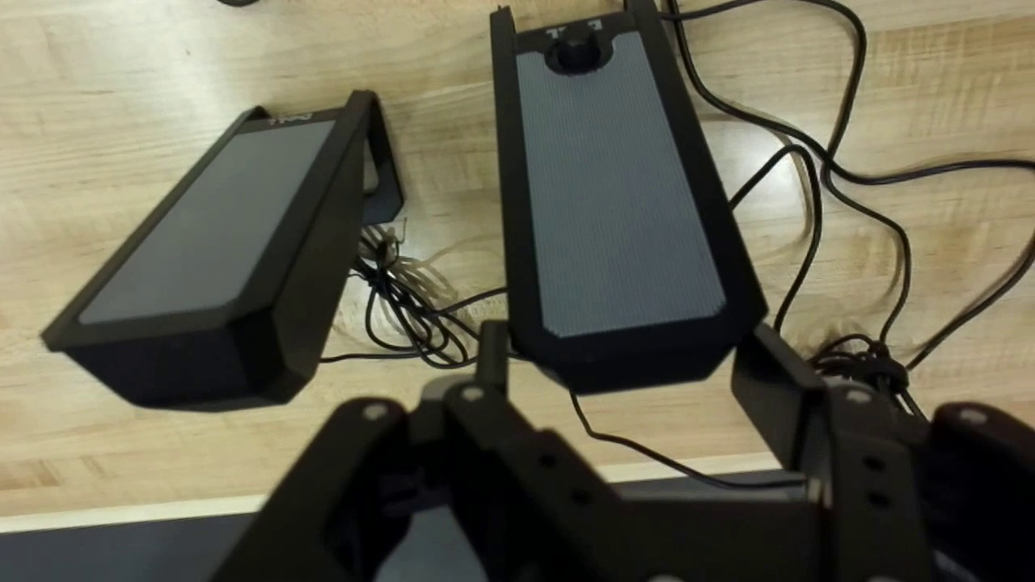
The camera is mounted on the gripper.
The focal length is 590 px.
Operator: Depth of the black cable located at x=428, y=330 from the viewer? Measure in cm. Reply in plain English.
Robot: Somewhere near 35.9cm.
